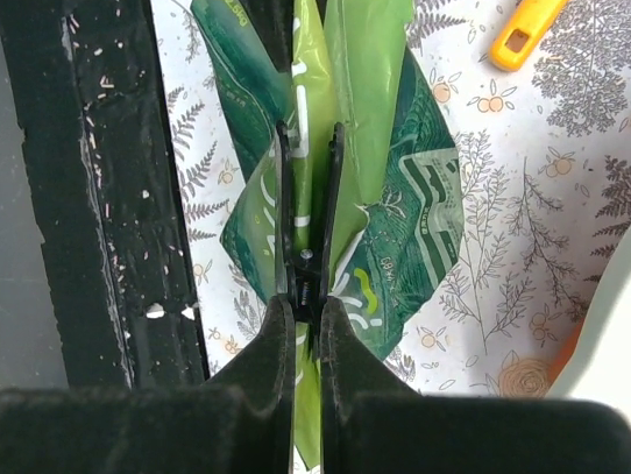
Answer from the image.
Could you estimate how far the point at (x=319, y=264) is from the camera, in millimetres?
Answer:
144
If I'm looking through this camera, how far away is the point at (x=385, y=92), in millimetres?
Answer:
199
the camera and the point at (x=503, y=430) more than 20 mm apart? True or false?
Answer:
true
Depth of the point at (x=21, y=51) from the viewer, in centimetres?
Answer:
35.4
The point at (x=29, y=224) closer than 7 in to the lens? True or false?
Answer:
false
